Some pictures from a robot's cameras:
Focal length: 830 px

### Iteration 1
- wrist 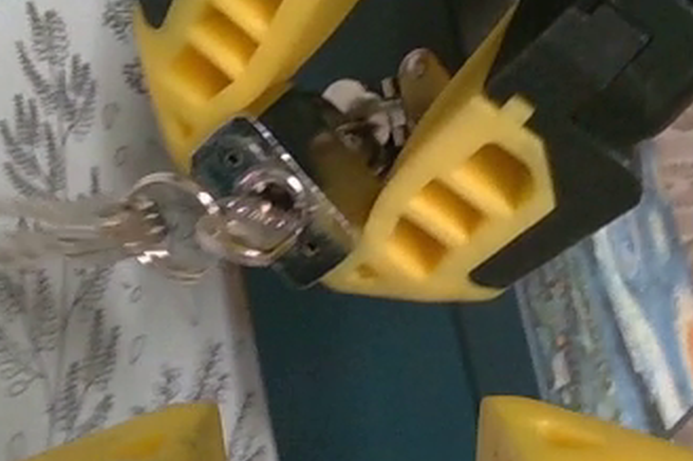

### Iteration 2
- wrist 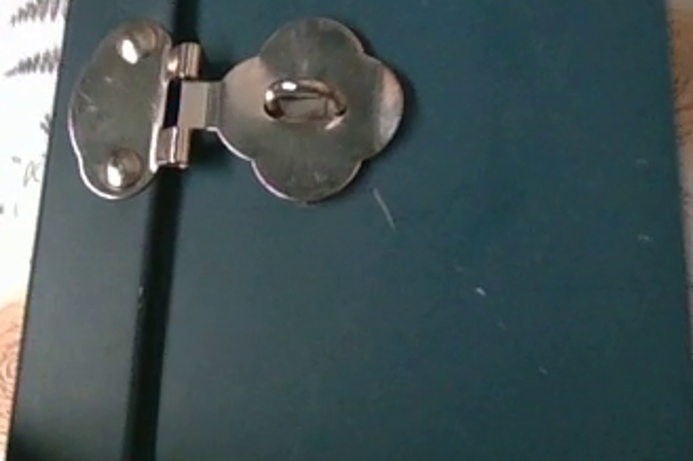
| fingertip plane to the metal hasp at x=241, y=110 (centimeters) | 2.1 |
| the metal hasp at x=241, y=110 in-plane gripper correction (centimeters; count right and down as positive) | (-1.3, -3.1) |
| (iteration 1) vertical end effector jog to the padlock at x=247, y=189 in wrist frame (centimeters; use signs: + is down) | -0.4 |
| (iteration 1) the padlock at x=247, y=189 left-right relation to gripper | left |
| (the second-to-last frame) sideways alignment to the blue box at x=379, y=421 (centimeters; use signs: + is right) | 0.8 |
